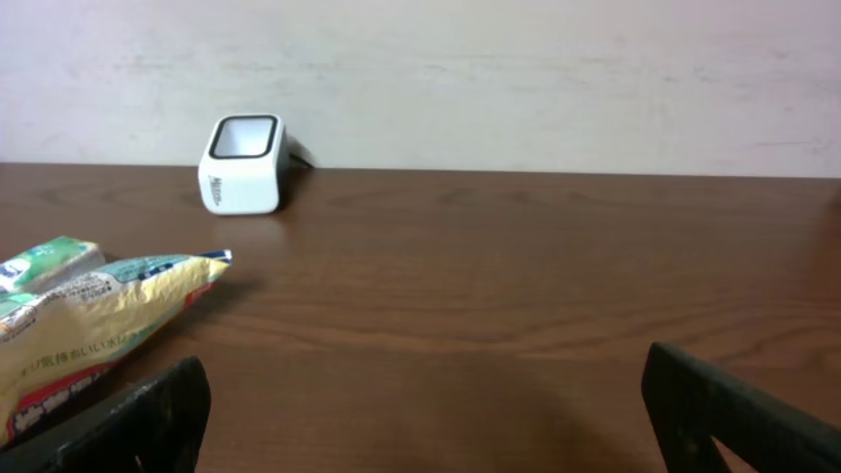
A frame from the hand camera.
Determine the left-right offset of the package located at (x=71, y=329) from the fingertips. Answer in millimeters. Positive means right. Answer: -204
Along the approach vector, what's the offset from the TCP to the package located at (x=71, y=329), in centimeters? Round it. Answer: 13
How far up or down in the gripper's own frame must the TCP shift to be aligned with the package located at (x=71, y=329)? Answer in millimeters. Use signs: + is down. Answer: 82
